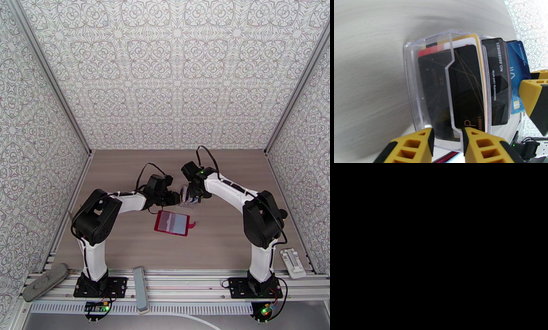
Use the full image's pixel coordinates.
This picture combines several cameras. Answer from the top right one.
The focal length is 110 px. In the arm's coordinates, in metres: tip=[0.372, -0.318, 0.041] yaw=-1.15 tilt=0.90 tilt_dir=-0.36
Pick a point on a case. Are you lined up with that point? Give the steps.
Case: pixel (412, 80)
Going straight down, the gripper lands at: (446, 135)
Error right in the picture ≈ -0.019 m
Error up in the picture ≈ 0.049 m
Picture right, in the arm's axes = (cos(yaw), sin(yaw)) = (cos(-1.15), sin(-1.15)) = (0.408, -0.913)
Picture up, in the arm's axes = (-sin(yaw), cos(yaw)) = (0.913, 0.408)
Move = error right * picture right + error up * picture up = -0.019 * (0.408, -0.913) + 0.049 * (0.913, 0.408) = (0.037, 0.037) m
Target = tip + move = (0.372, -0.318) + (0.037, 0.037) = (0.409, -0.281) m
Length of the move = sqrt(0.037^2 + 0.037^2) = 0.052 m
Lined up (within 0.02 m)? 0.052 >= 0.02, so no
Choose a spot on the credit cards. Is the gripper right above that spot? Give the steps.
Credit cards: pixel (464, 80)
Going straight down, the gripper lands at: (446, 135)
Error right in the picture ≈ -0.002 m
Error up in the picture ≈ 0.046 m
Picture right, in the arm's axes = (cos(yaw), sin(yaw)) = (cos(-1.15), sin(-1.15)) = (0.408, -0.913)
Picture up, in the arm's axes = (-sin(yaw), cos(yaw)) = (0.913, 0.408)
Move = error right * picture right + error up * picture up = -0.002 * (0.408, -0.913) + 0.046 * (0.913, 0.408) = (0.041, 0.021) m
Target = tip + move = (0.372, -0.318) + (0.041, 0.021) = (0.413, -0.297) m
Length of the move = sqrt(0.041^2 + 0.021^2) = 0.046 m
Lined up (within 0.02 m)? 0.046 >= 0.02, so no
